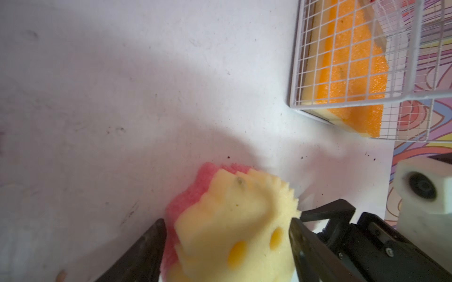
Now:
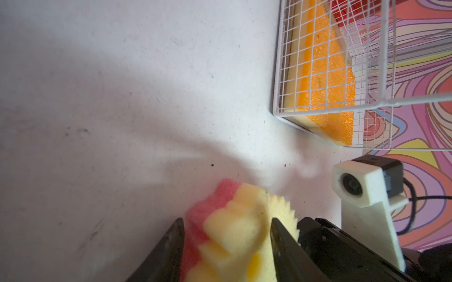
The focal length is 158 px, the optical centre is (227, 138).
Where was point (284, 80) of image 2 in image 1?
[302, 71]
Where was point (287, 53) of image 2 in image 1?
[306, 43]
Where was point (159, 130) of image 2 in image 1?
[180, 126]
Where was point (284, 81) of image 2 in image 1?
[303, 72]
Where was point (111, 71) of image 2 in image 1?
[139, 76]
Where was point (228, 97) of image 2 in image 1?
[244, 92]
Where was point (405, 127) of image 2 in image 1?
[450, 116]
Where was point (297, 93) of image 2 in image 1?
[315, 85]
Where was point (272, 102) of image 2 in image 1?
[289, 94]
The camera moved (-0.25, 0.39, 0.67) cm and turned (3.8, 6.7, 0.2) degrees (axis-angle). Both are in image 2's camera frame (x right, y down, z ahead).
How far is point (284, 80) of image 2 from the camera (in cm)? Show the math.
In image 1: (302, 71)
Lens distortion: small, but non-square pixels can throw off triangulation
Depth ≈ 15.4 cm
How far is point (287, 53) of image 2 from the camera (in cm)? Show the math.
In image 1: (306, 43)
Lens distortion: small, but non-square pixels can throw off triangulation
Depth ≈ 15.8 cm
